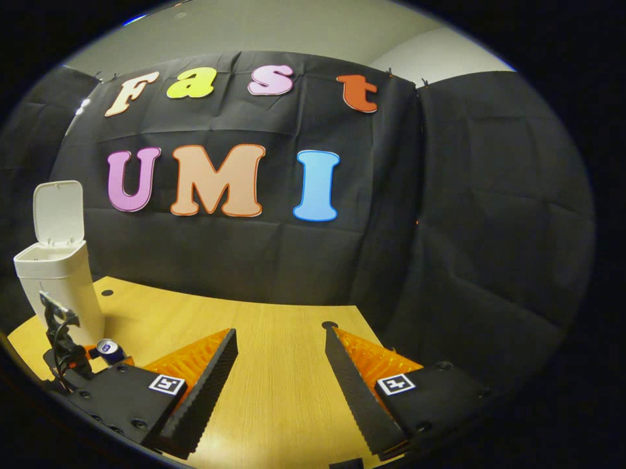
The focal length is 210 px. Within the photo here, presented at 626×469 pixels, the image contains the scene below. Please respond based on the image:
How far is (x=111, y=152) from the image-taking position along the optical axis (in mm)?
591

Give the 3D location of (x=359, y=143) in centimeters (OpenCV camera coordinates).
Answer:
(20.5, -42.8, 81.0)

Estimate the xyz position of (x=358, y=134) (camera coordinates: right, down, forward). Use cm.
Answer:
(20.8, -47.8, 80.6)

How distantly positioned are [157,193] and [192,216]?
203mm

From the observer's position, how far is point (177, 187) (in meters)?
0.704

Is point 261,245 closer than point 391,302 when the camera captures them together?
Yes

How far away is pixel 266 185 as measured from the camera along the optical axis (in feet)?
2.520

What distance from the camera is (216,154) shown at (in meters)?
0.719

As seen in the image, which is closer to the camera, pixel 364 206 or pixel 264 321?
pixel 264 321

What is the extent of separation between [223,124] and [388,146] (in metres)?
0.676

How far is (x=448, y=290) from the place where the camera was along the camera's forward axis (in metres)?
0.702

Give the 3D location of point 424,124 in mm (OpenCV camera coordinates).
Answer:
(572, -619, 823)

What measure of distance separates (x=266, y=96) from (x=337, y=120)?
1.057 ft

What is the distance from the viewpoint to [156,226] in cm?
70.1

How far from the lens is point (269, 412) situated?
27.5cm

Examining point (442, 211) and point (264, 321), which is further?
point (442, 211)

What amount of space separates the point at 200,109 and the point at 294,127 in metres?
0.419

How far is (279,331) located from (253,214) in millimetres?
478

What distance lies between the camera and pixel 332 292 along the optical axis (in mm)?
869

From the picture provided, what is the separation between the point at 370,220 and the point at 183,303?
82.2 cm

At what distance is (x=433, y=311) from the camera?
0.743 meters
